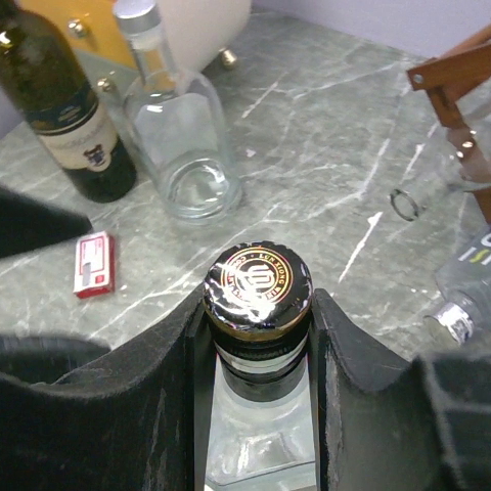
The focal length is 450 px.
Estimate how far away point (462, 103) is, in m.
0.375
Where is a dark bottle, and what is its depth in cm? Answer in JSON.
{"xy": [27, 53], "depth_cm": 37.5}
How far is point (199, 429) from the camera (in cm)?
11.4
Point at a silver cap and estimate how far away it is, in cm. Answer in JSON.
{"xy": [451, 316], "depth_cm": 33.9}
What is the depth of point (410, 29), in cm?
61.3
